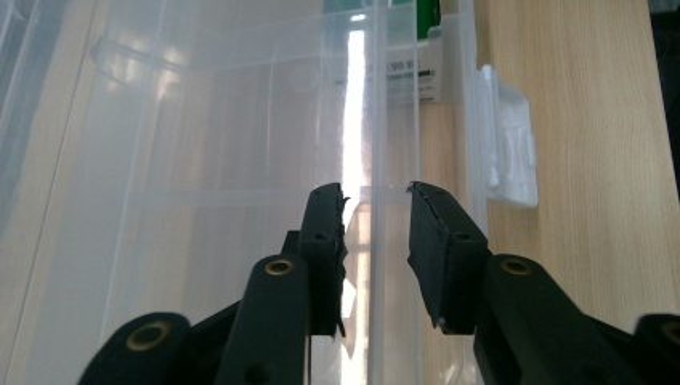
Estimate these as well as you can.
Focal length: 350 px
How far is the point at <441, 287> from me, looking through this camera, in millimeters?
79 millimeters.
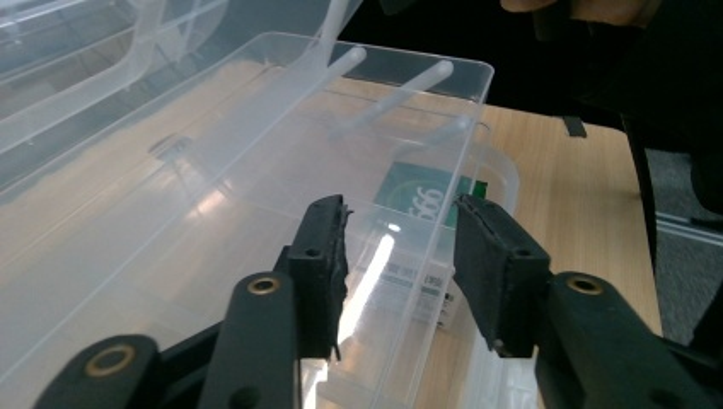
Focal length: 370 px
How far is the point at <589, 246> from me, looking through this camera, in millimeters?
334 millimeters.
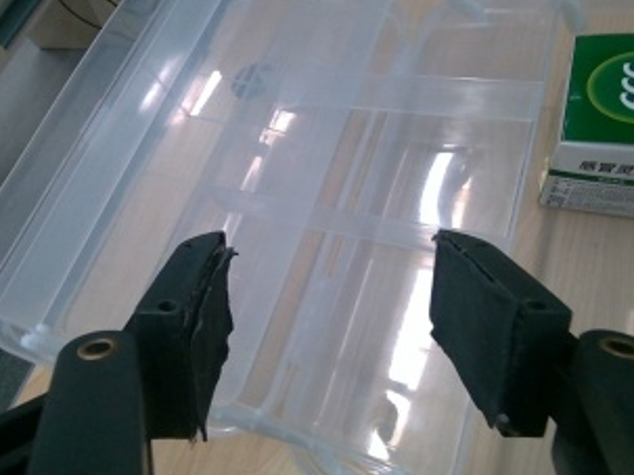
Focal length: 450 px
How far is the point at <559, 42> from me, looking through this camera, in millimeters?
397 millimeters.
